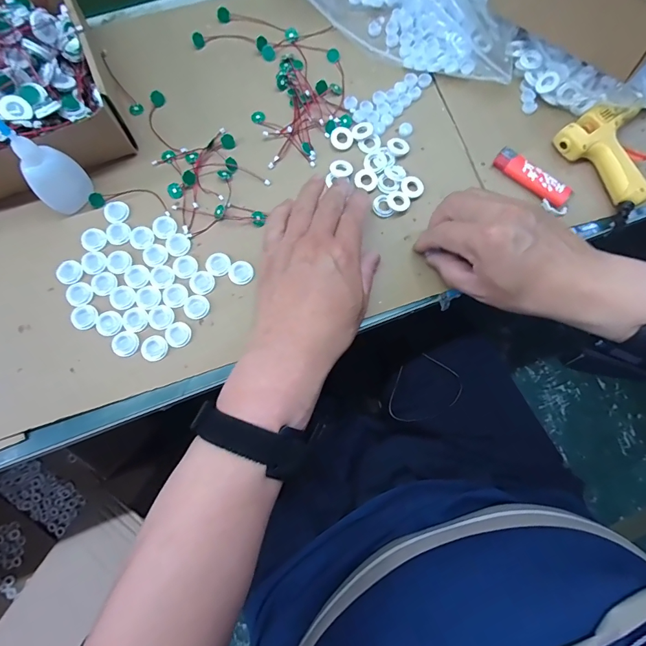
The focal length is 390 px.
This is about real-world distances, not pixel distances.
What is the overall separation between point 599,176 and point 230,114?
390 millimetres

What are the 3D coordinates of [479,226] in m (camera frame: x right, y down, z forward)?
(0.122, -0.076, 0.302)

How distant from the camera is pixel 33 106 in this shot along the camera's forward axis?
1.083ft

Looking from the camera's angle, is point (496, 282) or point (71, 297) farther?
point (71, 297)

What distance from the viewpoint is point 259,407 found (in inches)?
10.37

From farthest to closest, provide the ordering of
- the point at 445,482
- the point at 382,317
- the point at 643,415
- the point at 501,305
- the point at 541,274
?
the point at 643,415, the point at 445,482, the point at 382,317, the point at 501,305, the point at 541,274

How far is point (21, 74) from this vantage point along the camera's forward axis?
12.86 inches

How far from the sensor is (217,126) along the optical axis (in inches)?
15.98

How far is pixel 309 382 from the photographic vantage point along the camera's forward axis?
0.916 ft

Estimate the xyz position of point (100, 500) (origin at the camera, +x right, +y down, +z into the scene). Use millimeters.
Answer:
(-424, 337, 733)

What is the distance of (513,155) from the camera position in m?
0.391

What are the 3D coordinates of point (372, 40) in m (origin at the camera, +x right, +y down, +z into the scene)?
(0.056, -0.320, 0.436)

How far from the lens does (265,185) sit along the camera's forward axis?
39.1 centimetres

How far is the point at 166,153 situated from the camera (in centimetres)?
39.8

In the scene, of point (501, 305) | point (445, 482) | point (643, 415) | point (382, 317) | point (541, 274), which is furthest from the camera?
point (643, 415)

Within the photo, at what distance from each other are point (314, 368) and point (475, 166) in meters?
0.284

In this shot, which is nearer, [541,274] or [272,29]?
[541,274]

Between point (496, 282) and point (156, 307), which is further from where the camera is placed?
point (156, 307)

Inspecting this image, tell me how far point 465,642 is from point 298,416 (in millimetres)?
220

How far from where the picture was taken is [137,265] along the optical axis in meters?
0.368

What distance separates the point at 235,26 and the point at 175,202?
0.229 metres

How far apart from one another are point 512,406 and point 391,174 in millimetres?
354

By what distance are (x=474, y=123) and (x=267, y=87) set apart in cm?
22.7
